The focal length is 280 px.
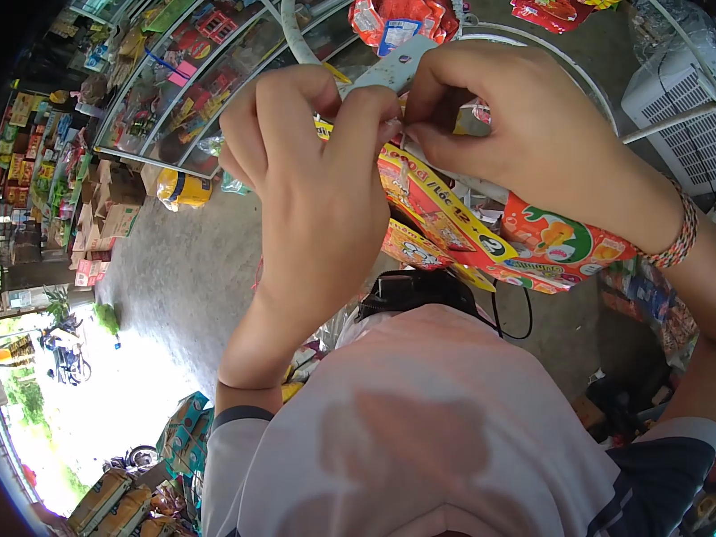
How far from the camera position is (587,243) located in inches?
4.82

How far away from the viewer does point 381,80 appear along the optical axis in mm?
144

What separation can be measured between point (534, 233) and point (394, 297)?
0.263 meters

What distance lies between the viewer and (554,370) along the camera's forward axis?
3.952 feet

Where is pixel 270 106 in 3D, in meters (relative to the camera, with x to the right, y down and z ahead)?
(-0.035, -0.061, 0.088)

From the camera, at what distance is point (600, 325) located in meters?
1.049

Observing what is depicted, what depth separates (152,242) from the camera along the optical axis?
6.261ft

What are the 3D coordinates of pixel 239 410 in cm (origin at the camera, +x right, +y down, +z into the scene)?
(-12.0, 13.8, 22.9)

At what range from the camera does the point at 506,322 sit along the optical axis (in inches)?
48.44

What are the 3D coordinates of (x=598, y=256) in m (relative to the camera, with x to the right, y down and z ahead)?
(0.150, -0.009, 0.123)

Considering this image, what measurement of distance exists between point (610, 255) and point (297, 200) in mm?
184

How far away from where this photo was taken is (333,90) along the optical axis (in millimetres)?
106

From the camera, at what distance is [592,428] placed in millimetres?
795

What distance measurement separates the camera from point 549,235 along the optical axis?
134 millimetres
